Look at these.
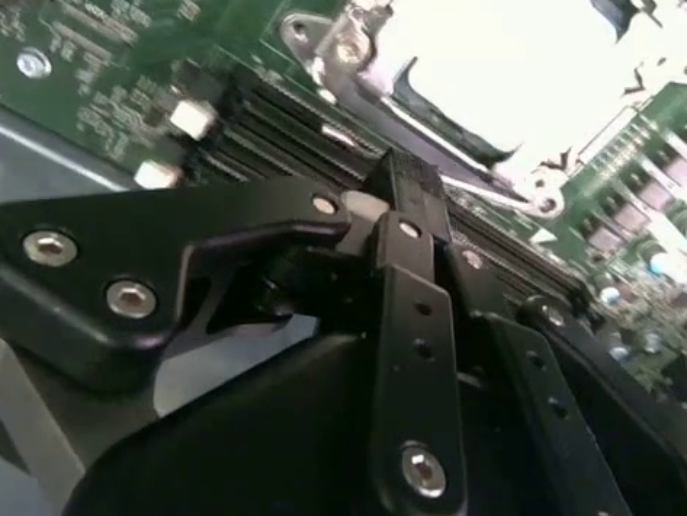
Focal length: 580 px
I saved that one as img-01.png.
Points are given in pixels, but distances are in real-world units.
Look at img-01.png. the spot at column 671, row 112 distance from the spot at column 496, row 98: 6 centimeters.
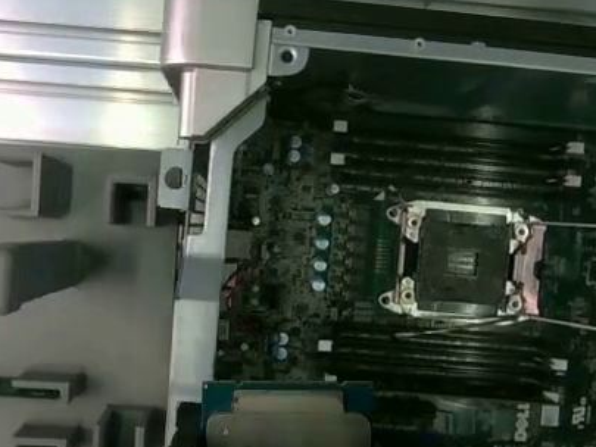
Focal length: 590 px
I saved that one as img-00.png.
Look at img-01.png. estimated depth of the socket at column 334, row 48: 15 centimeters.
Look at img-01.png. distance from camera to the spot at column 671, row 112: 16 centimeters.
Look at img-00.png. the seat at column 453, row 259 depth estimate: 38 centimeters.
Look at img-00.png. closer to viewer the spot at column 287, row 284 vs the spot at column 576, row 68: The spot at column 576, row 68.
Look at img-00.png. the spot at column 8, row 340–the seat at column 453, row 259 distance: 30 centimeters.
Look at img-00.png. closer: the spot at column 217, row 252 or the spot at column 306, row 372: The spot at column 217, row 252.
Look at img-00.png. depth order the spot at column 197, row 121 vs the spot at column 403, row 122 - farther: The spot at column 403, row 122.
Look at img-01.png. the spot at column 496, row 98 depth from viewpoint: 15 centimeters.
